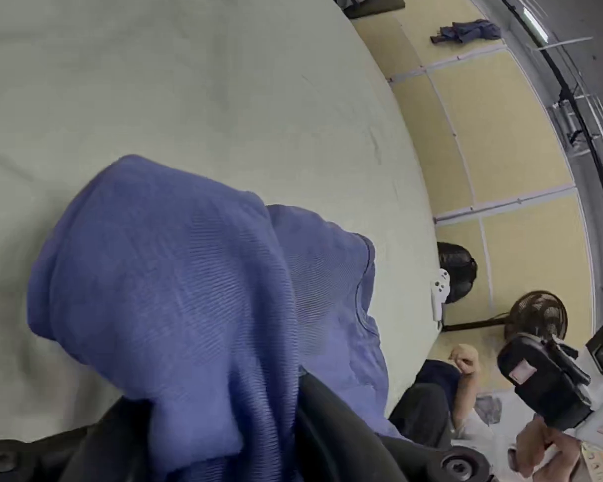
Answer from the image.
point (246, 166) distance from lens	170 millimetres
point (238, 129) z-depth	169 millimetres
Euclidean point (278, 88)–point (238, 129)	90 millimetres
